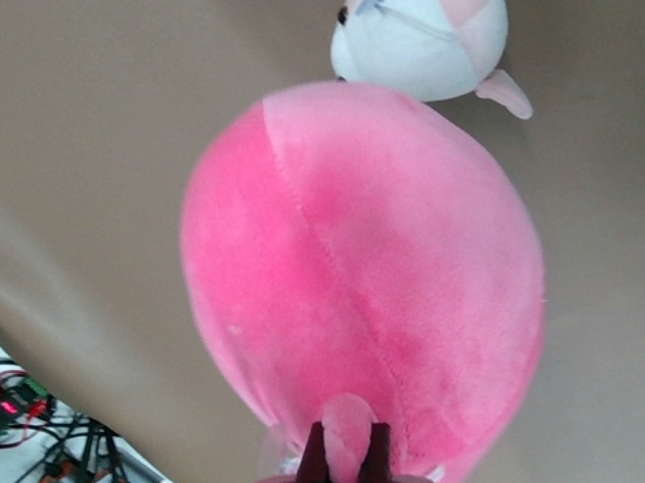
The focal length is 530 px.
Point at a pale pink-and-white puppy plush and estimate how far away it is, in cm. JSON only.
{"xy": [422, 21], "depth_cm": 30.2}
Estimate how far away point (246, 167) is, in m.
0.17
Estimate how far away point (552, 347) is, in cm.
70.8
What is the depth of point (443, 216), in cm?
17.9
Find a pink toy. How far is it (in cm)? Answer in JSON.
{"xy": [354, 253], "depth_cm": 17.3}
